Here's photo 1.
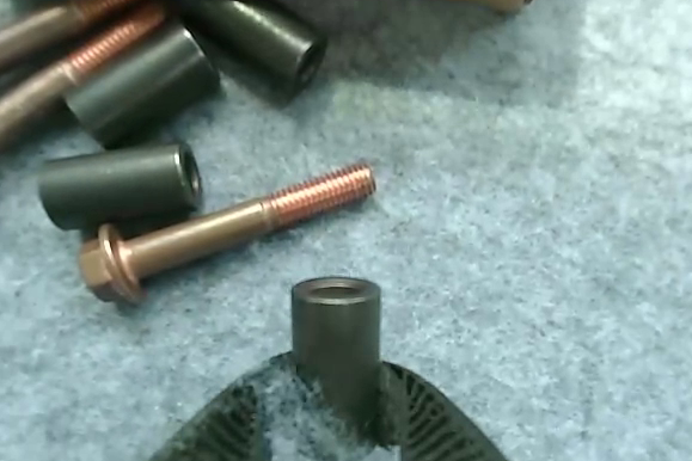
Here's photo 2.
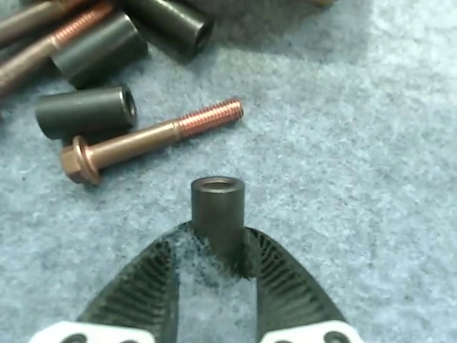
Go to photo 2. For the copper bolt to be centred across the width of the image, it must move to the right.
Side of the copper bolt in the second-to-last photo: left.
